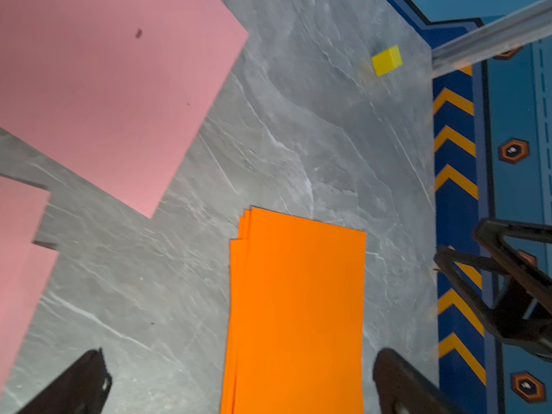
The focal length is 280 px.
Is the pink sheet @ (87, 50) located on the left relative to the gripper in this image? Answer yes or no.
Yes.

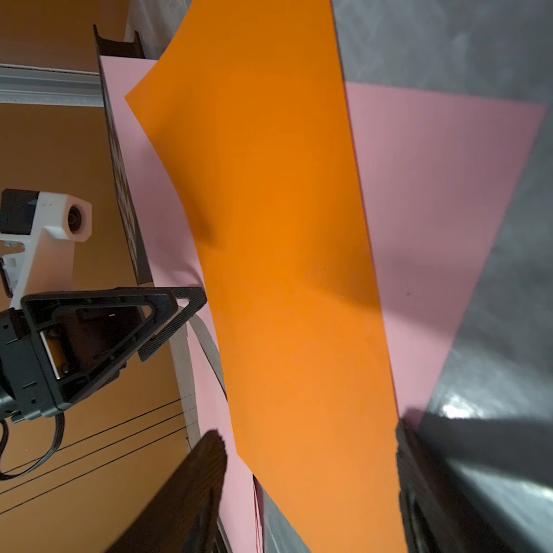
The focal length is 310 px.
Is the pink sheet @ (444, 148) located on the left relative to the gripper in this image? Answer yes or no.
No.

